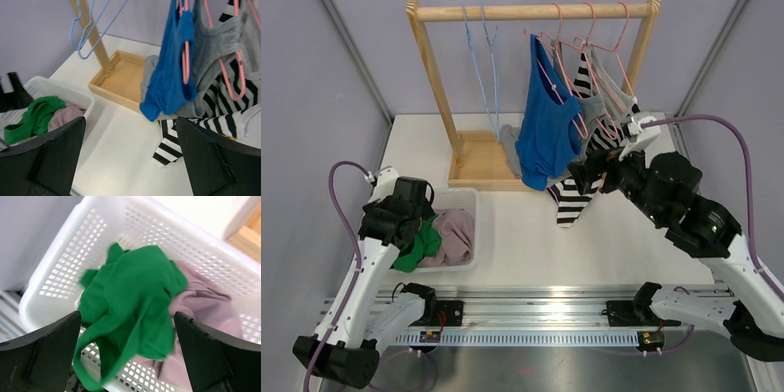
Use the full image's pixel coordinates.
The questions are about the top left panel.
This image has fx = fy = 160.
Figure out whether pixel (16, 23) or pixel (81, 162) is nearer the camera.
pixel (81, 162)
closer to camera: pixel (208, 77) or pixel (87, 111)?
pixel (208, 77)
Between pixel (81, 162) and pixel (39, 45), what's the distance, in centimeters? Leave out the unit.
58.8
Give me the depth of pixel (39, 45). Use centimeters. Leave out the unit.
76.3
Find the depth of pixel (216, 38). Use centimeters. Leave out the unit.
26.0
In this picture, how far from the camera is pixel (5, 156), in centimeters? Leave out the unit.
6.0
